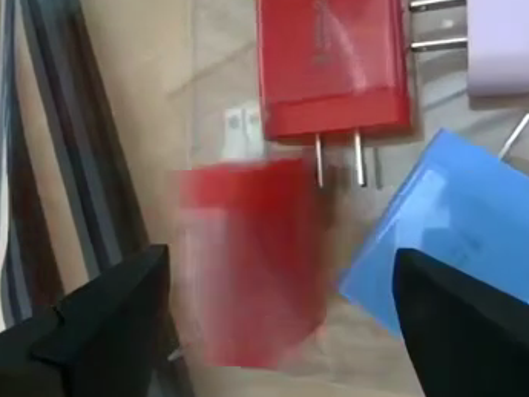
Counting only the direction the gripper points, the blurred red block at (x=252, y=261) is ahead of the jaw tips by 3.8 cm.
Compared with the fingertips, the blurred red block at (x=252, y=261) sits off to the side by 0.4 cm left.
